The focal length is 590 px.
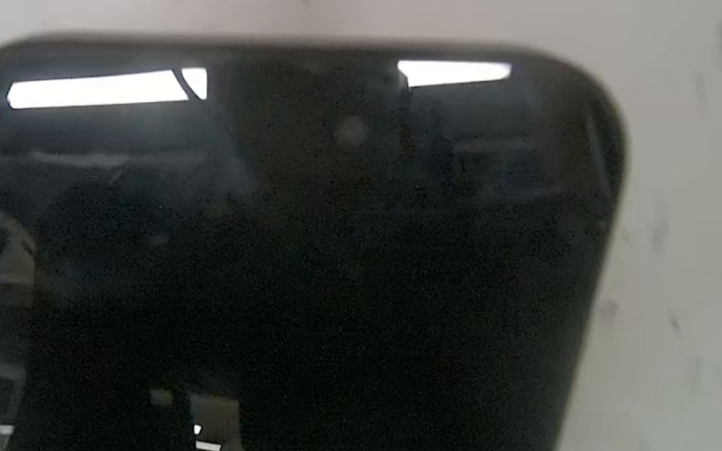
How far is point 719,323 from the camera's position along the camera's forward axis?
15.7 centimetres

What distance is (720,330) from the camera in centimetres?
15.7

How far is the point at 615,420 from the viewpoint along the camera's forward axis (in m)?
0.15

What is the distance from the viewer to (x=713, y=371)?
0.15 metres

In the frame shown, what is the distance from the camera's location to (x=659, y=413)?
0.498ft
